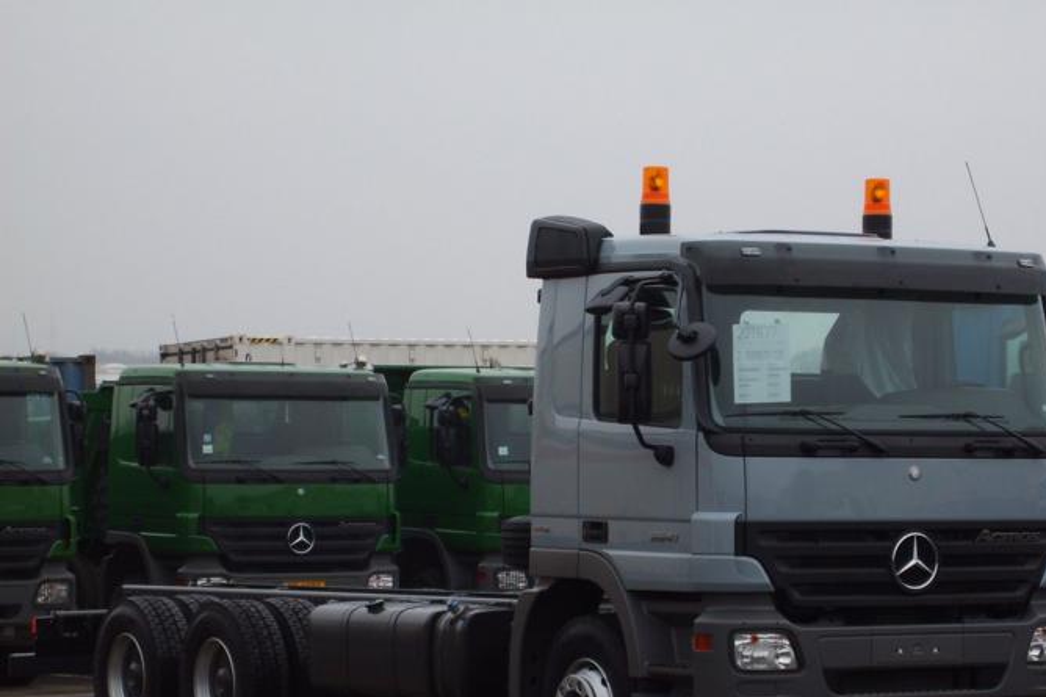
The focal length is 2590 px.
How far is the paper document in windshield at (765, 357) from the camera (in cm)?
1259.4
